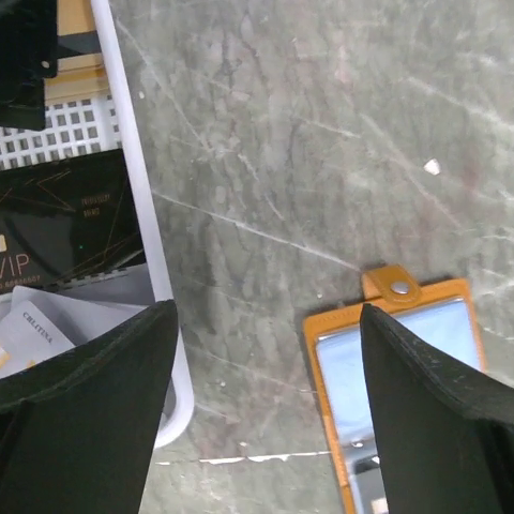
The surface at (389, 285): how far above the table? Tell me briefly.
Its height is 2.8 cm.

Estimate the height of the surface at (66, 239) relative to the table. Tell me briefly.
It's 1.5 cm up.

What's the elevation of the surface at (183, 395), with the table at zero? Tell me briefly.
Its height is 4.2 cm.

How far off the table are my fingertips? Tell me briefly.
The tips are 12.2 cm up.

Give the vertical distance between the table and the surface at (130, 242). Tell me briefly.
Its height is 1.5 cm.

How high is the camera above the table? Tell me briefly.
The camera is at 27.2 cm.

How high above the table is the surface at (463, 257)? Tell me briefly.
It's 0.0 cm up.

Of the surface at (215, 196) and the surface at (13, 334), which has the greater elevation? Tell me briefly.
It's the surface at (13, 334).

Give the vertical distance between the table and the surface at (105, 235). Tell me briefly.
Its height is 1.5 cm.

